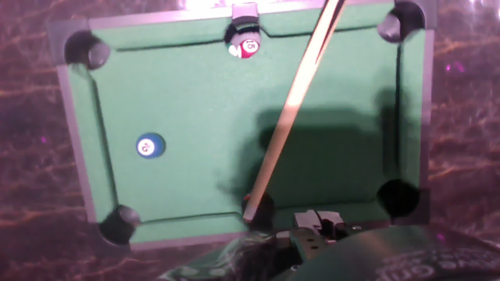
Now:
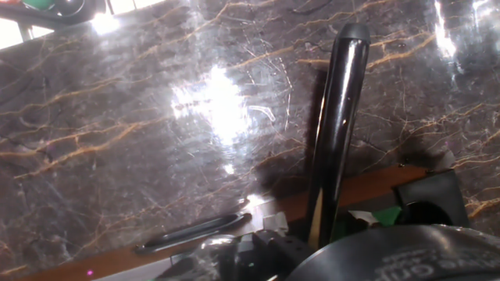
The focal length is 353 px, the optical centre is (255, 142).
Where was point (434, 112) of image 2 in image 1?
out of view
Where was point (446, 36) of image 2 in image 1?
out of view
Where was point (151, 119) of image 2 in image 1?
out of view
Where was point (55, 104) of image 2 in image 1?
out of view
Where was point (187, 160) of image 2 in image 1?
out of view
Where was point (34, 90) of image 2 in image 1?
out of view
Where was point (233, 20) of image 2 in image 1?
out of view
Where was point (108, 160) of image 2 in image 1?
out of view
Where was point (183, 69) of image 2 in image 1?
out of view
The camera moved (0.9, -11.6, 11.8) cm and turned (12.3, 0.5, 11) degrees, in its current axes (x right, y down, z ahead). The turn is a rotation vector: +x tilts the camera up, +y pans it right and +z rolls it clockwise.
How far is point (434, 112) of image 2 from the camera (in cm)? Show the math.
Same point in image 1: out of view, so can't triangulate
Estimated depth ≈ 29.4 cm
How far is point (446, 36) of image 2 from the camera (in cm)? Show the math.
Same point in image 1: out of view, so can't triangulate
Estimated depth ≈ 29.3 cm
